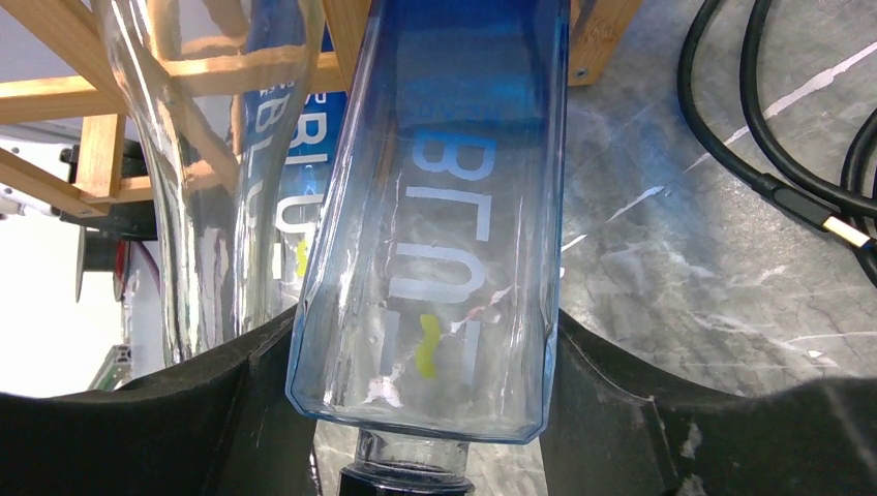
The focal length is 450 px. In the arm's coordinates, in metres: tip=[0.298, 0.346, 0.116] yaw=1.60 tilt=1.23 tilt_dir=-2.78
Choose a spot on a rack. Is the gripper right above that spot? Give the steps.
Rack: at (83, 95)
Spot straight below the gripper: (574, 317)
Gap right in the image ≈ -0.147 m
Gap up in the image ≈ 0.101 m
Image right, in the arm's axes = (cos(yaw), sin(yaw)) = (cos(1.60), sin(1.60)) = (-0.029, 1.000)
Image up, in the arm's axes = (-sin(yaw), cos(yaw)) = (-1.000, -0.029)
Move = gap right × image right + gap up × image up = -0.147 × (-0.029, 1.000) + 0.101 × (-1.000, -0.029) = (-0.097, -0.150) m
Target = tip + move = (0.298, 0.346) + (-0.097, -0.150) = (0.201, 0.196) m
Length of the move = √((-0.097)² + (-0.150)²) = 0.179 m
Lined up (within 0.02 m)? 0.179 ≥ 0.02, so no
